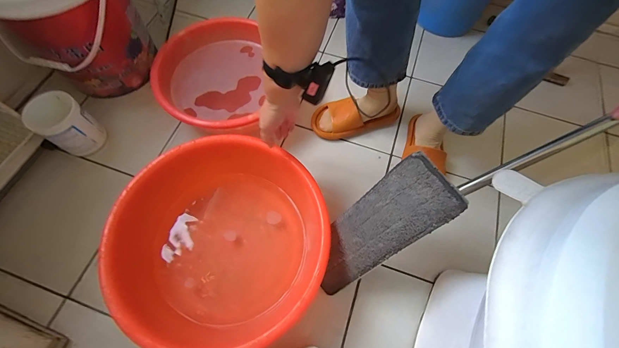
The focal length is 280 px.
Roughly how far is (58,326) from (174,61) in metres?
0.694

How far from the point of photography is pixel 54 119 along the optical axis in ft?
2.158

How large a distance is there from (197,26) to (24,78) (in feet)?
1.739

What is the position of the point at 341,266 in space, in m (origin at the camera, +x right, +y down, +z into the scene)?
(0.068, 0.194, 0.593)

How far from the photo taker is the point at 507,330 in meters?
0.264

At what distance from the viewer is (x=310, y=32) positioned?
0.381m

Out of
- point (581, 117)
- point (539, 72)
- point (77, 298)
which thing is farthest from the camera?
point (581, 117)

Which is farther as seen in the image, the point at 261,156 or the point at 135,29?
the point at 135,29

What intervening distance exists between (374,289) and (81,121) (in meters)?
0.829

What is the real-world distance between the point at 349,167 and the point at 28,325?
797 mm

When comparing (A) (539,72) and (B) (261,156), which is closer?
(A) (539,72)

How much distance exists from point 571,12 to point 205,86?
30.68 inches

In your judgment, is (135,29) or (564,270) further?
(135,29)

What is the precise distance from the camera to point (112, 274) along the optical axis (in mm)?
515

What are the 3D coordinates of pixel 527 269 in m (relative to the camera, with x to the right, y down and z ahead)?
(0.214, 0.094, 0.277)

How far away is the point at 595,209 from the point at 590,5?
31.2cm

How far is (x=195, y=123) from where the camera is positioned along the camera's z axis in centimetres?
70.7

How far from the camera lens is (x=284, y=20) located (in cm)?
35.1

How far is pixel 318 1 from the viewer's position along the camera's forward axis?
1.130 ft

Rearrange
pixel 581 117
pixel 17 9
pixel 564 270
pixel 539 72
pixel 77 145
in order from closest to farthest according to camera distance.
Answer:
1. pixel 564 270
2. pixel 539 72
3. pixel 17 9
4. pixel 77 145
5. pixel 581 117

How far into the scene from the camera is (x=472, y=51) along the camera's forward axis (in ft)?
1.810

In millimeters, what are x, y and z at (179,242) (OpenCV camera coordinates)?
(-291, 153, 635)

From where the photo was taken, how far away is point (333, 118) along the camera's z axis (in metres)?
0.812
